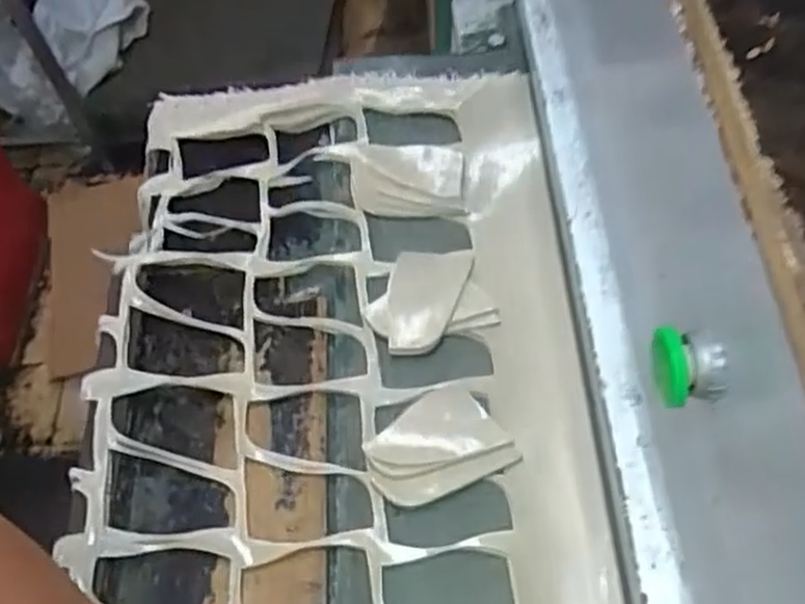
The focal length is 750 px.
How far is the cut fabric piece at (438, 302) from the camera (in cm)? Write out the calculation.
Endpoints: (362, 314), (473, 267)
Actual size ≈ 9.8 cm
Size in the image = √((473 - 362)² + (314 - 267)²) = 121 px
Distance = focal length × actual size / size in the image = 750 × 9.8 / 121 = 60.7 cm
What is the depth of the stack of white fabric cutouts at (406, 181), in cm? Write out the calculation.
Endpoints: (349, 181), (463, 181)
Actual size ≈ 10.4 cm
Size in the image = 463 - 349 = 114 px
Distance = focal length × actual size / size in the image = 750 × 10.4 / 114 = 68.4 cm
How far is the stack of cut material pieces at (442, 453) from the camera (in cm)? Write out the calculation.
Endpoints: (371, 481), (494, 419)
Actual size ≈ 10.0 cm
Size in the image = √((494 - 371)² + (481 - 419)²) = 138 px
Distance = focal length × actual size / size in the image = 750 × 10.0 / 138 = 54.3 cm
